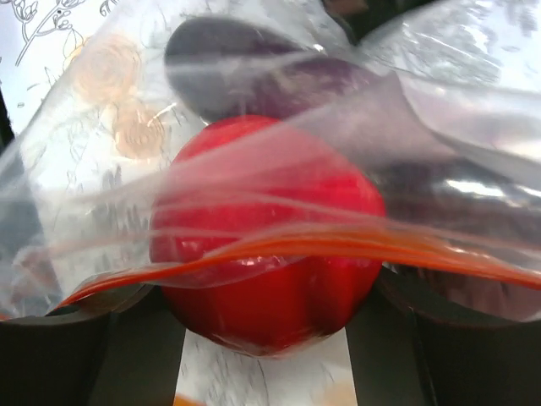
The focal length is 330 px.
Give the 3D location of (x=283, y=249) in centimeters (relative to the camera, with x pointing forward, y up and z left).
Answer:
(8.5, -1.1, -0.3)

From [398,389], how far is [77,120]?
0.18 metres

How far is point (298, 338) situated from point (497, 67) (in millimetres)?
173

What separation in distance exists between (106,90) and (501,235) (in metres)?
0.21

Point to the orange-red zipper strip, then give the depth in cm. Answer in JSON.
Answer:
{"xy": [339, 245], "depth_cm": 9.1}

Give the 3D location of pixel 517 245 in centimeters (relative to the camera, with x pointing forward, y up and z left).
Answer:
(15.1, -1.8, -11.4)

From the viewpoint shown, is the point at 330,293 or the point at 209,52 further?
the point at 209,52

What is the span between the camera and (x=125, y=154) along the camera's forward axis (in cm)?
16.6

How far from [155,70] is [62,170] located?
69 millimetres

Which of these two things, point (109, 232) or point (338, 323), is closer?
point (338, 323)

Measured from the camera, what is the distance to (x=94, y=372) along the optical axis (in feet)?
0.20

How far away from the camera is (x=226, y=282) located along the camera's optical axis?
0.286 ft

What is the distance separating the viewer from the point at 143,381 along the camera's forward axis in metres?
0.09

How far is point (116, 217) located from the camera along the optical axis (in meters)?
0.16

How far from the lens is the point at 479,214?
0.508 ft

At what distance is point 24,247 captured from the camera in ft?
0.52

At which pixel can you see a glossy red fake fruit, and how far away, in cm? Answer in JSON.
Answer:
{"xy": [264, 304], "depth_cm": 8.8}

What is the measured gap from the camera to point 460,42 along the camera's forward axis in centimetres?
17.2

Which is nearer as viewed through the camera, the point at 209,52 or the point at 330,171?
the point at 330,171
